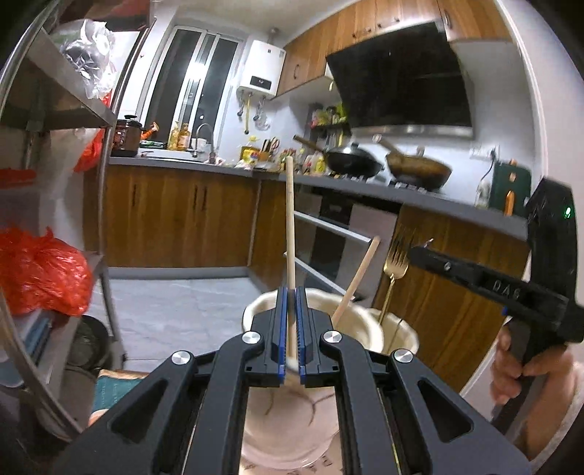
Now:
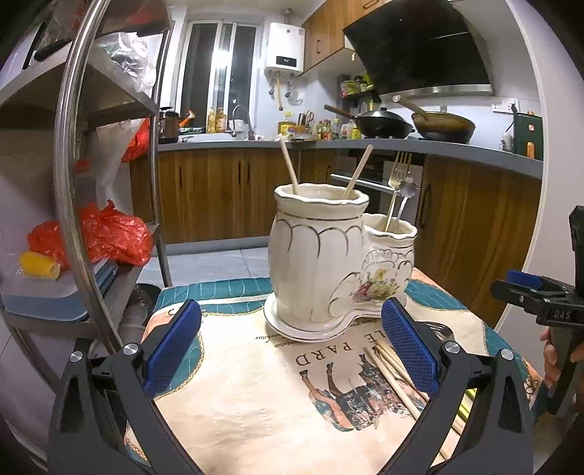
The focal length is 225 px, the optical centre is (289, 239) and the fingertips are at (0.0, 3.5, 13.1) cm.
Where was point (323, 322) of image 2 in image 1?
[295, 449]
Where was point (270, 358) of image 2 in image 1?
out of view
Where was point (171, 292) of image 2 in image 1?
[110, 386]
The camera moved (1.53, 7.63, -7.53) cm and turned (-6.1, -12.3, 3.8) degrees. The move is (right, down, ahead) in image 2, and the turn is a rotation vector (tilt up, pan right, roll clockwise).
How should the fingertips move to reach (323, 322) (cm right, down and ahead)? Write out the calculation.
Match in image 1: (295, 449)
Lens distortion: too large to triangulate
Depth ≈ 21.0 cm
Right of the camera ≈ 3.4 cm
Down from the camera ≈ 8.2 cm
From the fingertips = (right, down, depth) − fingertips = (3.4, 8.2, 21.0) − (0.0, 3.5, 13.1) = (3.4, 4.7, 7.9) cm
Is that point where the fingertips would close? no
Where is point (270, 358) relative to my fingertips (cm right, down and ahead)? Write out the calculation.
Match in image 1: out of view, so can't triangulate
Depth ≈ 19.9 cm
Right of the camera ≈ -1.8 cm
Down from the camera ≈ 11.7 cm
From the fingertips = (right, down, depth) − fingertips = (-1.8, 11.7, 19.9) − (0.0, 3.5, 13.1) = (-1.8, 8.2, 6.8) cm
Is that point where the fingertips would close? no
